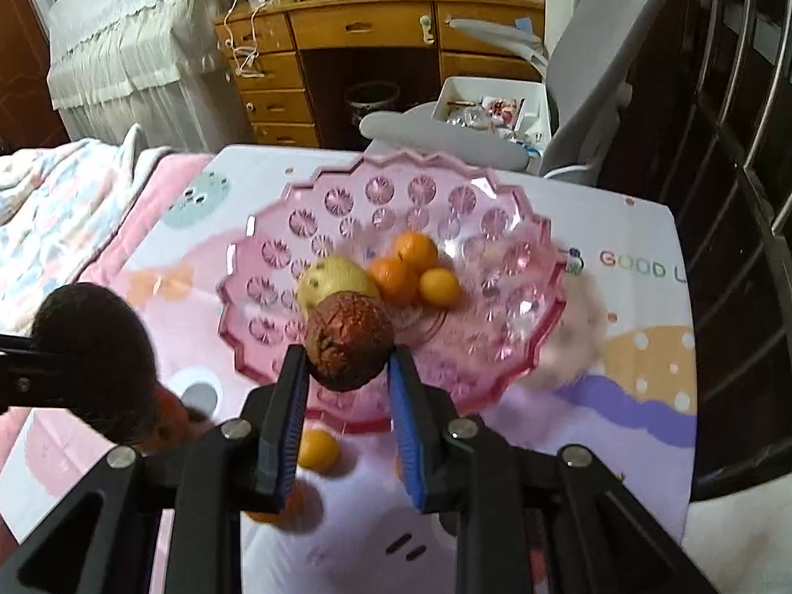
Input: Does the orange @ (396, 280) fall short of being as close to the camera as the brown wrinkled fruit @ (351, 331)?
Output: Yes
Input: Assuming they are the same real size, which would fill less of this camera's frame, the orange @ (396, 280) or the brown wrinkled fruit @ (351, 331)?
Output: The orange
